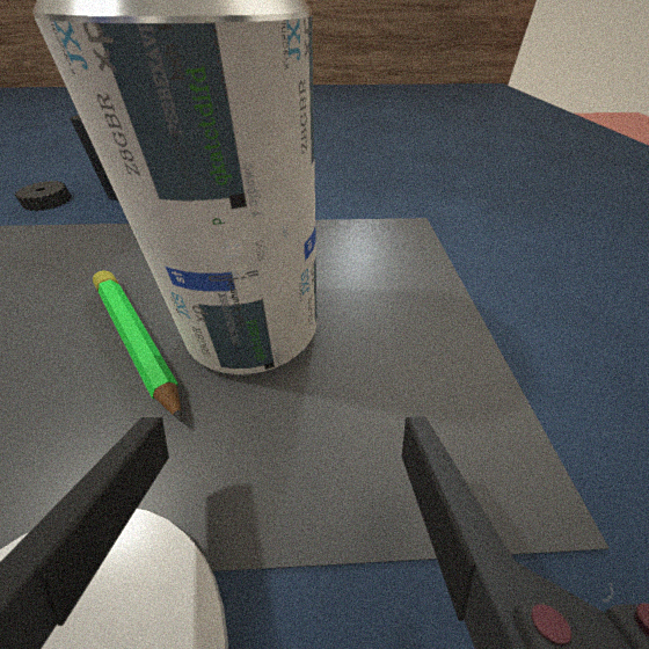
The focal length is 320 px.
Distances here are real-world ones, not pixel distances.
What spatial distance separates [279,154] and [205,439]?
10.4 cm

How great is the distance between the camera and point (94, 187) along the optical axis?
0.290 metres

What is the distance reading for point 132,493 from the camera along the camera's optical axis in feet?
0.262

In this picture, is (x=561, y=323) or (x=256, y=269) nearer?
(x=256, y=269)

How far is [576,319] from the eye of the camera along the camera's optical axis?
175 millimetres

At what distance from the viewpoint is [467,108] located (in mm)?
497

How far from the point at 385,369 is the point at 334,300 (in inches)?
2.07

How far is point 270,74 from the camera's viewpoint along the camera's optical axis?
0.245 ft

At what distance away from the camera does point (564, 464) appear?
0.121 m

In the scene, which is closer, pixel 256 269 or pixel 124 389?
pixel 256 269

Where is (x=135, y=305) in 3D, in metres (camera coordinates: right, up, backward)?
(-0.105, 0.011, -0.179)

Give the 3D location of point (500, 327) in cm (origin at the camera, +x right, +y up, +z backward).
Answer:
(9.2, -0.2, -17.0)

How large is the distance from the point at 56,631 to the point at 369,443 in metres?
0.102

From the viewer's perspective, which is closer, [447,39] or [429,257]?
[429,257]

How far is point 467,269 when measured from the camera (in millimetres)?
206

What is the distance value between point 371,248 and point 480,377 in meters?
0.112

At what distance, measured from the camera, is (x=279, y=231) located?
0.102 meters
